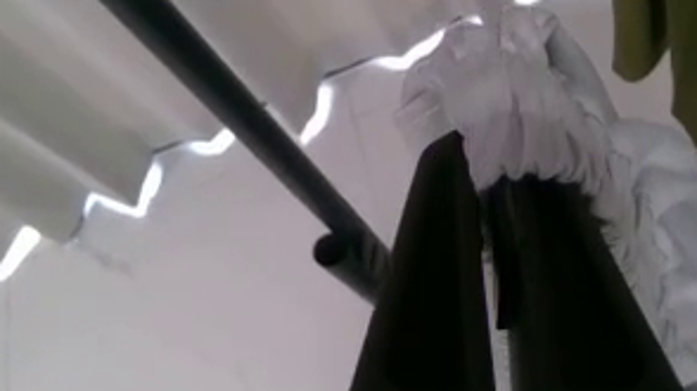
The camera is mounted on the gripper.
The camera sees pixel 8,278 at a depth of 167 centimetres.
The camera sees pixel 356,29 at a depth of 142 centimetres.
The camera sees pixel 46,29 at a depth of 124 centimetres.
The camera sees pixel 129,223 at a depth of 160 centimetres.
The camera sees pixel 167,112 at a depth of 150 centimetres.
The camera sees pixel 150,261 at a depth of 154 centimetres.
